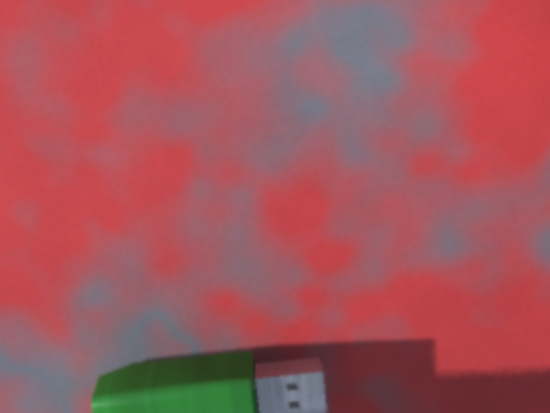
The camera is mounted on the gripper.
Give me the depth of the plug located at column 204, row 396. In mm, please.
124
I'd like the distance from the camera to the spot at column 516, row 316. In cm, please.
13.6
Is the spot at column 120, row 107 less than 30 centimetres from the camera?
yes
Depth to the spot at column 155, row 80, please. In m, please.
0.120
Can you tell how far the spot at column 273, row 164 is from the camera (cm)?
12.5
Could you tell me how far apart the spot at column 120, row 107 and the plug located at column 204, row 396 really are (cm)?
5.0
